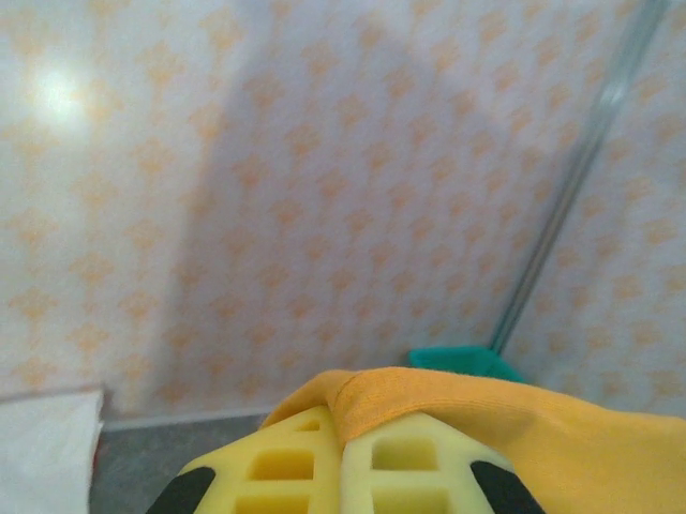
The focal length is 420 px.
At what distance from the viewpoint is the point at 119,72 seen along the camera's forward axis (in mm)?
533

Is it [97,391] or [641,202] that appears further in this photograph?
[641,202]

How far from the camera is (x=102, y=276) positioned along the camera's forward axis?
63.9 centimetres

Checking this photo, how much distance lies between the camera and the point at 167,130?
585mm

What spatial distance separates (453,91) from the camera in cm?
73.3

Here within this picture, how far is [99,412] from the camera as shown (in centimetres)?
67.0

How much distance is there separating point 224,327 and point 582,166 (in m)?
0.81

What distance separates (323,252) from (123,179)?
1.136 feet

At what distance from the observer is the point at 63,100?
1.715 feet

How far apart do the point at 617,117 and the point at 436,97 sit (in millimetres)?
415

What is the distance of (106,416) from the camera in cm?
73.6

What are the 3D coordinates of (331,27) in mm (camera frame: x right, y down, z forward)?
(-9, -335, 607)

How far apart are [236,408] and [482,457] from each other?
854 millimetres

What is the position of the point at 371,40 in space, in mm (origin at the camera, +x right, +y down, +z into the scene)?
(51, -332, 637)

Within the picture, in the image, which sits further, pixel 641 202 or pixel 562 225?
pixel 562 225

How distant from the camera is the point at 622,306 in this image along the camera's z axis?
82.9cm

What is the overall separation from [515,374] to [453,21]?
766mm

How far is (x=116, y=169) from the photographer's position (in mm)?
582

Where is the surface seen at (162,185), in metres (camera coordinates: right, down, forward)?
(-0.257, -0.106, 0.615)

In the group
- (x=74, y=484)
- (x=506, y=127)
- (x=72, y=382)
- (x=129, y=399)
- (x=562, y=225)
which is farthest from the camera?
(x=562, y=225)

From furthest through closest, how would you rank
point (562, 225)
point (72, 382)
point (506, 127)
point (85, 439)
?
point (562, 225) > point (506, 127) > point (72, 382) > point (85, 439)

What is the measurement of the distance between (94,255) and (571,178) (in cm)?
93.5

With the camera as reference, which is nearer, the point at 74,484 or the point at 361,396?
the point at 361,396
